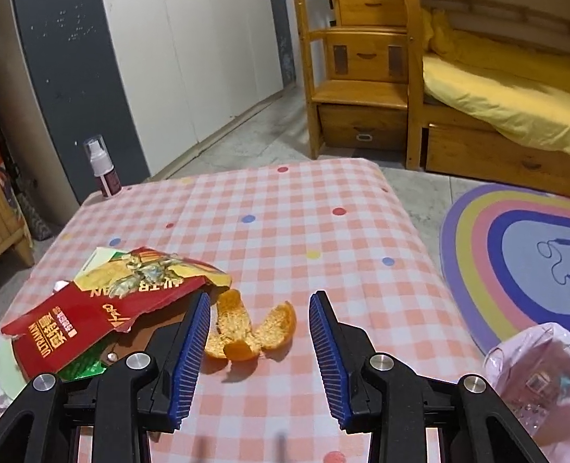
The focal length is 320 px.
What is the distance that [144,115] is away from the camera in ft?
3.95

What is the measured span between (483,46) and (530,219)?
1408 millimetres

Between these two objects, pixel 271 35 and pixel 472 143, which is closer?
pixel 472 143

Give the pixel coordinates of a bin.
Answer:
[567,410]

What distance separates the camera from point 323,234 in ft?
1.02

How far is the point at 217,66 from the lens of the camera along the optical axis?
1.58 meters

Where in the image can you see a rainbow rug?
(567, 264)

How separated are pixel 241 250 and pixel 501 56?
220.3 cm

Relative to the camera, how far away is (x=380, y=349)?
0.669 ft

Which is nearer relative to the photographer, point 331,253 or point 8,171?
point 331,253

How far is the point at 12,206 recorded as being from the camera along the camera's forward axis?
3.155 feet

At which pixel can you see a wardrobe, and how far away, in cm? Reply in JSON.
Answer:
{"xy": [171, 24], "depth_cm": 120.0}

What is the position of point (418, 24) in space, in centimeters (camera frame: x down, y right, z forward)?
(-72.5, 49.2, 89.7)

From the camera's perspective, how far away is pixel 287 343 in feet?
0.71

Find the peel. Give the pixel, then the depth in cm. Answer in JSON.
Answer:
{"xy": [246, 330], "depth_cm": 21.7}

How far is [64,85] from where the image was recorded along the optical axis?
820 millimetres

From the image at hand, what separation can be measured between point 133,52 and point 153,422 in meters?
1.39

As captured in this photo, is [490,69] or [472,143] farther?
[490,69]

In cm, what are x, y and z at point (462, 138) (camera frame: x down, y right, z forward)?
(-35.1, 69.6, 107.2)

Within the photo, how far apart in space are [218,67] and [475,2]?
6.437 ft

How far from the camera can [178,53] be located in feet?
4.25
